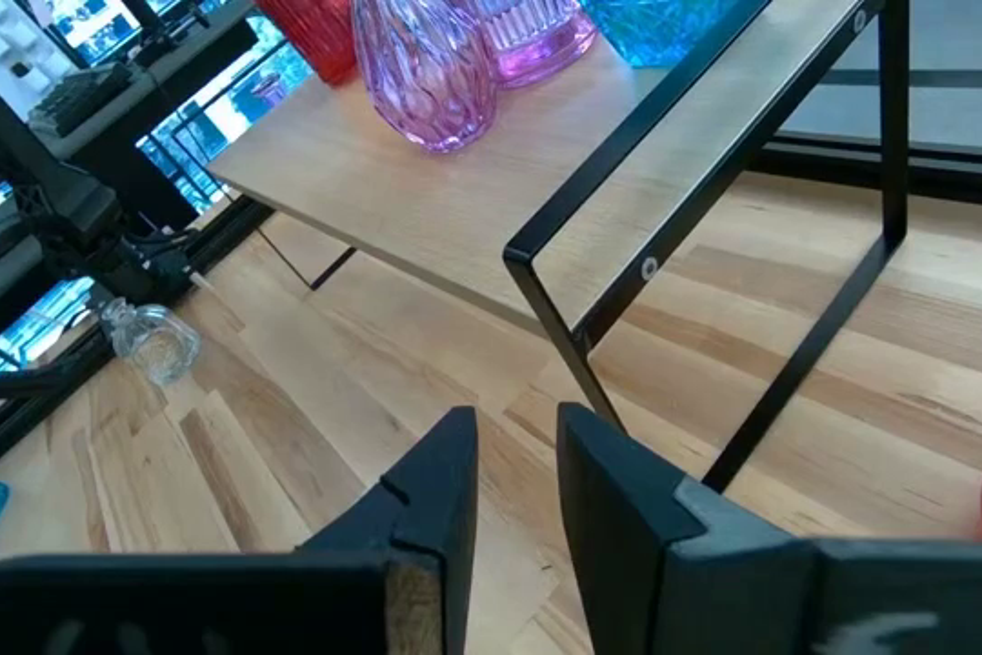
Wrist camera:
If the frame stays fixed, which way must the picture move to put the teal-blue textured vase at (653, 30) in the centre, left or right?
left
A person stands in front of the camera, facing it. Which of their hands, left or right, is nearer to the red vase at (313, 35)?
right
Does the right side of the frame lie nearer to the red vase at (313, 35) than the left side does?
no
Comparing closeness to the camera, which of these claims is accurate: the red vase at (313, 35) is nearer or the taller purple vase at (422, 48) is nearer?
the taller purple vase is nearer
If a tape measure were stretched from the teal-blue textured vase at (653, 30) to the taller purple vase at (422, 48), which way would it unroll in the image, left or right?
left
